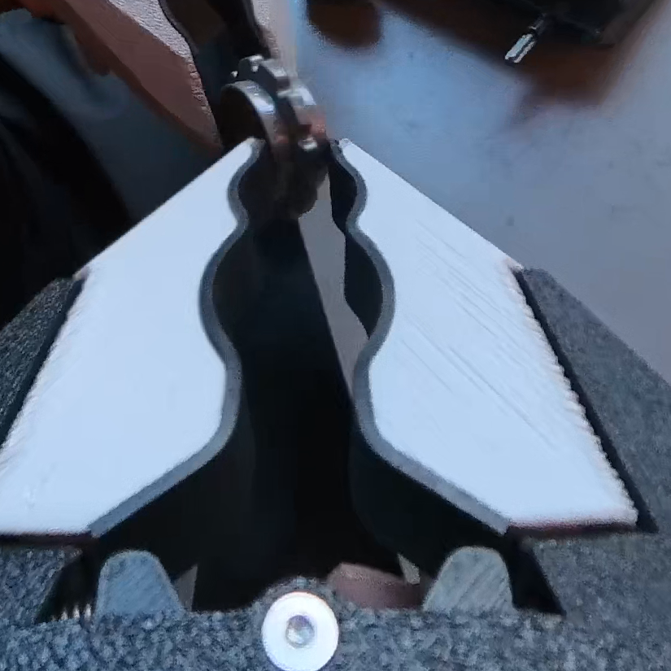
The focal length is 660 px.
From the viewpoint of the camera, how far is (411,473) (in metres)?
0.073

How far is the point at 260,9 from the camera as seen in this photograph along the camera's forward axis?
0.504 ft

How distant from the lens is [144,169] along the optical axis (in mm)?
312

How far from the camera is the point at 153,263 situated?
0.317ft

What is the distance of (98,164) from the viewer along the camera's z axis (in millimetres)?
311

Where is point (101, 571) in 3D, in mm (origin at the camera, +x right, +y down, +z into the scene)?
(-22, 21, 67)

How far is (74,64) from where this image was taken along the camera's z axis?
0.336m

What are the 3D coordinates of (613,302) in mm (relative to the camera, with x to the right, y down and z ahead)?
(78, -12, 192)

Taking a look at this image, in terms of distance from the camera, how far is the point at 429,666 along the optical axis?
56mm

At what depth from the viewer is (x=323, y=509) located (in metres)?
0.201

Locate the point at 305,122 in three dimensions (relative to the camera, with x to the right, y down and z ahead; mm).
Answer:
(-7, -47, 136)

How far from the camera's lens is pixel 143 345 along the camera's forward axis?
0.276ft
